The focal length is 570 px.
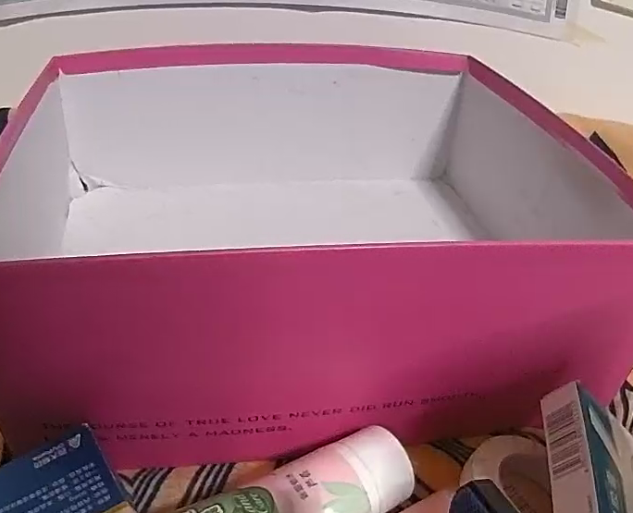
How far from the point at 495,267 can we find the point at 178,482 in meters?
0.14

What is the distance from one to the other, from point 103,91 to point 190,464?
253 millimetres

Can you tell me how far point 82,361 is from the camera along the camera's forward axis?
171 mm

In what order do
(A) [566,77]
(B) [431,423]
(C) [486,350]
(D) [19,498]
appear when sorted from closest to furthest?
(D) [19,498] → (C) [486,350] → (B) [431,423] → (A) [566,77]

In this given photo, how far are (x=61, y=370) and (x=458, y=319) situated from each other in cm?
13.7

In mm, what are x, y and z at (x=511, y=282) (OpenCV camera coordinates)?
(69, 8, 192)

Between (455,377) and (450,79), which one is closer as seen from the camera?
(455,377)

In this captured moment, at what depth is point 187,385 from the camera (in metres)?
0.19

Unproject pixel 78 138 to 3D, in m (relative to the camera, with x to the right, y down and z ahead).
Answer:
(-0.160, -0.085, 0.362)

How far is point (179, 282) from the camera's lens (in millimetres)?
161

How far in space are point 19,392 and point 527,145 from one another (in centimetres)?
30.9

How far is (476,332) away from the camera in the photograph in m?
0.20

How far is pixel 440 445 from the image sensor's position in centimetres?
24.1

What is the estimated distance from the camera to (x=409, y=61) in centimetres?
38.5

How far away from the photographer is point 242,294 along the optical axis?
169mm

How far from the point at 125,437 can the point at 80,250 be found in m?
0.17

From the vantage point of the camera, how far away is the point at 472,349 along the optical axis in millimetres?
208

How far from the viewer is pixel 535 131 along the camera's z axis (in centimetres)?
32.7

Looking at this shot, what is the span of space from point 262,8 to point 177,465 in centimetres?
34.0

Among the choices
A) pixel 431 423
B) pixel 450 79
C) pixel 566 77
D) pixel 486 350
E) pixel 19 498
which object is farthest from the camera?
pixel 566 77

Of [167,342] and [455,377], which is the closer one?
[167,342]

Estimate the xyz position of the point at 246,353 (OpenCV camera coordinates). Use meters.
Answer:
(-0.023, 0.032, 0.183)

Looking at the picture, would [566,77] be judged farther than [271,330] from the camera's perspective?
Yes
